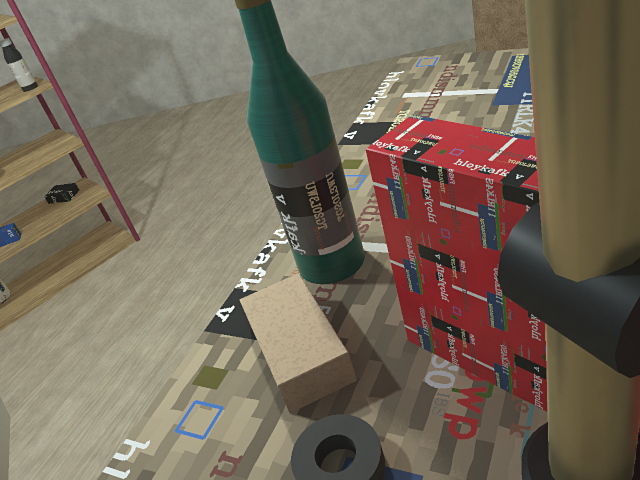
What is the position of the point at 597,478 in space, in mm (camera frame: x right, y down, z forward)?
(159, 137, 341)

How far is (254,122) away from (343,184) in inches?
4.31

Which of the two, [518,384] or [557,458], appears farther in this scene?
[518,384]

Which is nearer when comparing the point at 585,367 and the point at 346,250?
the point at 585,367

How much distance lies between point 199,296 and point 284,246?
1.048 meters

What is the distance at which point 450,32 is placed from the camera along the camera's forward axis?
2.712 metres

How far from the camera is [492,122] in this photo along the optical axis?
32.13 inches

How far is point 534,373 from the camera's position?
0.434 m

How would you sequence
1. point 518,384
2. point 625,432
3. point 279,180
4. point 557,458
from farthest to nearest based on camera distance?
1. point 279,180
2. point 518,384
3. point 557,458
4. point 625,432

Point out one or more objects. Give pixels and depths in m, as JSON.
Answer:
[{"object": "box", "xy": [298, 342], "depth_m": 0.519}]

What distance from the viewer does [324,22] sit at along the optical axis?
269.0 centimetres

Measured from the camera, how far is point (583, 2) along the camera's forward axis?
0.603 feet

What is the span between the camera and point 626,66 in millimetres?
193

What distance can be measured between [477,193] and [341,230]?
24.2 cm

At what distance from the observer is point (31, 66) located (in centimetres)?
282.6

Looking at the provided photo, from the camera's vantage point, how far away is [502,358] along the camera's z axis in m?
0.451

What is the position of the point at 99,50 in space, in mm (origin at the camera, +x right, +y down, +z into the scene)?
(-1030, -886, 2777)

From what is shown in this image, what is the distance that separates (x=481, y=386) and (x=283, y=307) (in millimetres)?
191
